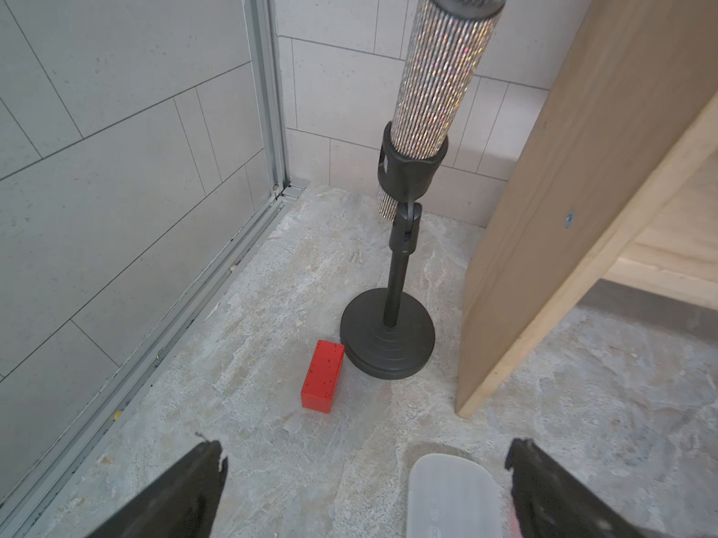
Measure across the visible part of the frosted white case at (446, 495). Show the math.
True size ~ 8.1 cm
Opposite edges: (407, 495), (500, 495)
Apparent size = 500 - 407 = 93 px
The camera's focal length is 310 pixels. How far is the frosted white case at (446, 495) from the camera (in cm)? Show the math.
Distance = focal length * true size / apparent size = 310 * 8.1 / 93 = 27.0 cm
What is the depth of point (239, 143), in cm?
44.6
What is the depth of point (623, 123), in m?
0.146
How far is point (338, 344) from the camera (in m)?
0.312
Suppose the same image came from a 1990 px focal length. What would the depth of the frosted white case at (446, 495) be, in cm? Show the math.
Distance = focal length * true size / apparent size = 1990 * 8.1 / 93 = 173.3 cm
